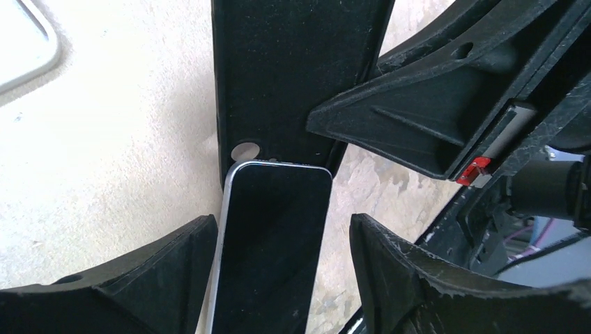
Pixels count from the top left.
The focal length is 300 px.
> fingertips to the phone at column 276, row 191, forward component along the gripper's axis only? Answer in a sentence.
Along the gripper's pointing direction, the phone at column 276, row 191 lies ahead of the fingertips by 2.8 cm.
